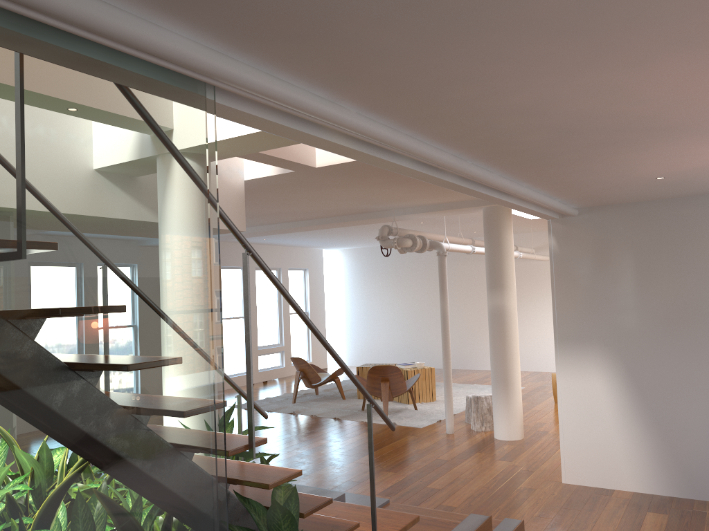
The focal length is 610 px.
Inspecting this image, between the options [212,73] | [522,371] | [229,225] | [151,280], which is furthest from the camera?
[522,371]

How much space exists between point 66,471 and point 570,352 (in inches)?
184

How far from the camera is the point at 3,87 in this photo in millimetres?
1219

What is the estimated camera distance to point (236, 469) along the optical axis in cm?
240

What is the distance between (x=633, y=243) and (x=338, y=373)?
19.1ft

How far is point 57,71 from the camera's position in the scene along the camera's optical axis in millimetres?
1320

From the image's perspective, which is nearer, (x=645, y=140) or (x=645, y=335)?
(x=645, y=140)

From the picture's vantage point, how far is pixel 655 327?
4905 mm

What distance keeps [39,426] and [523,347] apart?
1200 centimetres

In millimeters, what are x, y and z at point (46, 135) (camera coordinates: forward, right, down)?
(1292, -648, -275)

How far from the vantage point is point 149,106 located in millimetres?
1528

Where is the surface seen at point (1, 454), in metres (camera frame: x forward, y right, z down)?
(1.17, -0.68, 0.36)

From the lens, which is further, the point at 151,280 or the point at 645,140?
the point at 645,140

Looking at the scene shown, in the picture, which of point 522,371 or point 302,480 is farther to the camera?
point 522,371

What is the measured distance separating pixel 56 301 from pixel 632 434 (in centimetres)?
486

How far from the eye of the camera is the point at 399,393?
839 centimetres

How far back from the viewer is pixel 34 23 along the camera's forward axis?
4.21ft

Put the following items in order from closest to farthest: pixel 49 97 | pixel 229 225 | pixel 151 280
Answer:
1. pixel 49 97
2. pixel 151 280
3. pixel 229 225

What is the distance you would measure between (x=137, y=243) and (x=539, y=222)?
389 inches

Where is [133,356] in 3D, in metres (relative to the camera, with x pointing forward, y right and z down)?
(1.44, -0.52, 0.21)

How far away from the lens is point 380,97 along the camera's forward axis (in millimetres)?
2078

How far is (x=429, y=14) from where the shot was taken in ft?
4.83

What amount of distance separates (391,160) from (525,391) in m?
8.10
